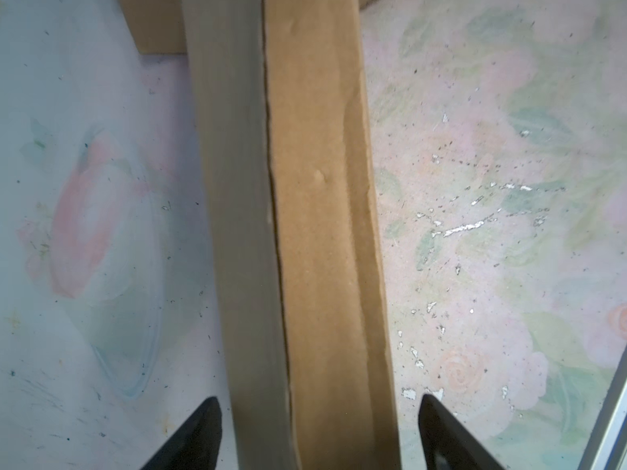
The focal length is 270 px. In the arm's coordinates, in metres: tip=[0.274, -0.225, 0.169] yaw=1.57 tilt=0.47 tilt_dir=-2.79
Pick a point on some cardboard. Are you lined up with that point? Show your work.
Cardboard: at (150, 8)
Spot straight below the gripper: (343, 305)
Gap right in the picture ≈ -0.167 m
Gap up in the picture ≈ 0.250 m
Picture right, in the arm's axes = (cos(yaw), sin(yaw)) = (cos(1.57), sin(1.57)) = (0.001, 1.000)
Picture up, in the arm's axes = (-sin(yaw), cos(yaw)) = (-1.000, 0.001)
Move = gap right × picture right + gap up × picture up = -0.167 × (0.001, 1.000) + 0.250 × (-1.000, 0.001) = (-0.250, -0.167) m
Goal = tip + move = (0.274, -0.225) + (-0.250, -0.167) = (0.024, -0.392) m
Length of the move = √((-0.250)² + (-0.167)²) = 0.301 m
Lined up (within 0.02 m)? 0.301 ≥ 0.02, so no
